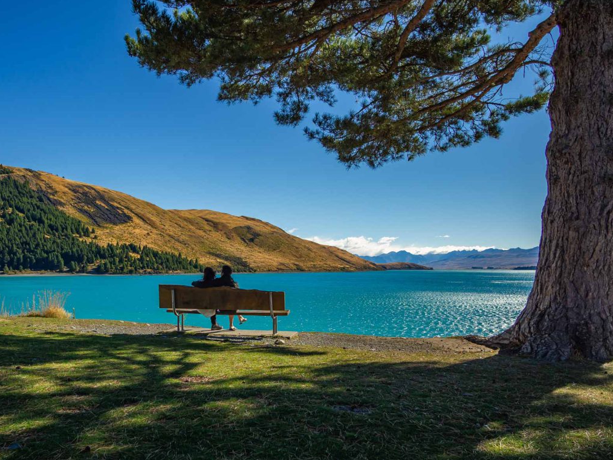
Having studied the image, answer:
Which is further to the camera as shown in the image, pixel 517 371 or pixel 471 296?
pixel 471 296

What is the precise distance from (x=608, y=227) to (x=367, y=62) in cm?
515

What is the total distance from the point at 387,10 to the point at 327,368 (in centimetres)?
579

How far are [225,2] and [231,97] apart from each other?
209 cm

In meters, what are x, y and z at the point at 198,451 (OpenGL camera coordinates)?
(-0.59, -1.21, -2.10)

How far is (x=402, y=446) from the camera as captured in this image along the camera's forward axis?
2226mm

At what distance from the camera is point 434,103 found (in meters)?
8.75

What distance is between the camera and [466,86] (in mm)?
8251

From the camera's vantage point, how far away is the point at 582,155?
538cm

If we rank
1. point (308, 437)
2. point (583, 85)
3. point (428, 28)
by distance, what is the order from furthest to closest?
point (428, 28) > point (583, 85) > point (308, 437)

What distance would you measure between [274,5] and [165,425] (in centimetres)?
648

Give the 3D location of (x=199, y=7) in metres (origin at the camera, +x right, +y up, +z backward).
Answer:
(-1.78, 3.68, -6.34)

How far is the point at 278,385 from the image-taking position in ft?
11.4

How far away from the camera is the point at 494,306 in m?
28.9

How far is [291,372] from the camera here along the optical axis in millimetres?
4111

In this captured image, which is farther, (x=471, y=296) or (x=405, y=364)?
(x=471, y=296)

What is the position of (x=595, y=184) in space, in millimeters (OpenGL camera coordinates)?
(3968, 619, -5234)

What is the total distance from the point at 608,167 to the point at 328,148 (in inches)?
198

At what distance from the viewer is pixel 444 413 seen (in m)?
2.80

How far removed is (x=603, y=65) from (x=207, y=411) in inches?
263

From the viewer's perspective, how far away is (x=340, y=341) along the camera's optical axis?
309 inches

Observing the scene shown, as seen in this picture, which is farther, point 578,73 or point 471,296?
point 471,296

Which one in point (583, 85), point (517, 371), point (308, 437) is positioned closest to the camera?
point (308, 437)
